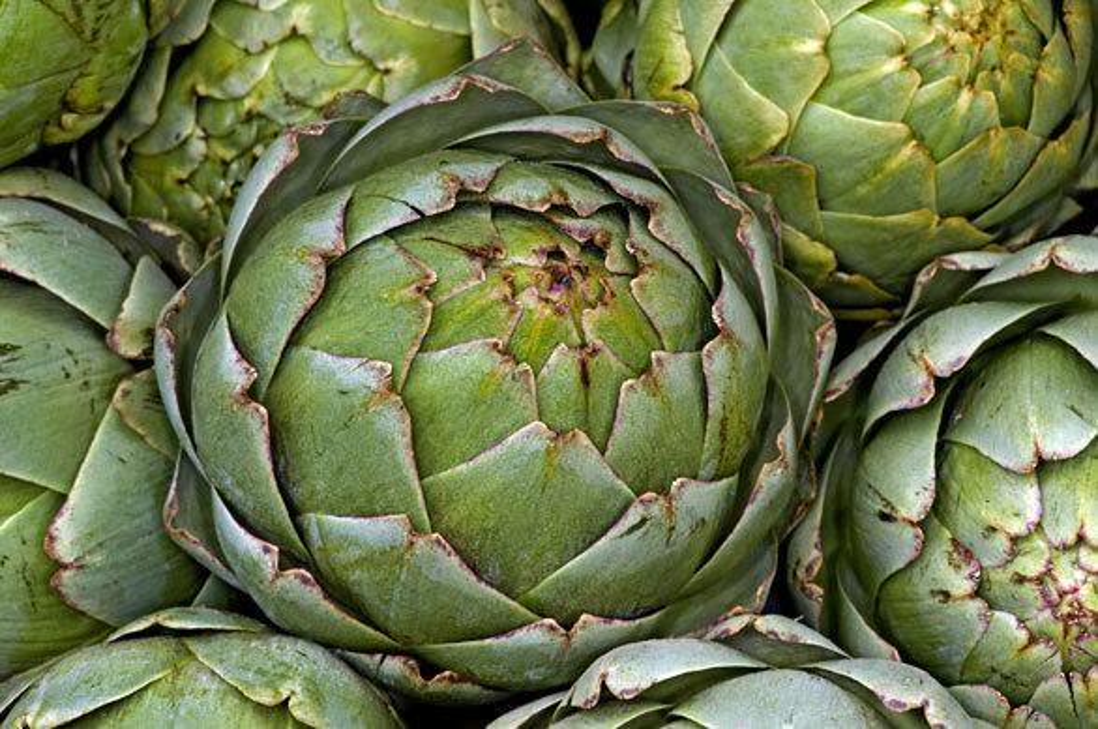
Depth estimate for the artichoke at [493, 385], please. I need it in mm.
420 mm
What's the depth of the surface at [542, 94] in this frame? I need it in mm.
464 mm
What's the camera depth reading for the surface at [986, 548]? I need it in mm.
449 mm
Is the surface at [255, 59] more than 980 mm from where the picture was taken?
nope
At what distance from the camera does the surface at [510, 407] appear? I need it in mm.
421 mm
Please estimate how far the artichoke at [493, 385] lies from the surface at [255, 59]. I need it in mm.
96 mm
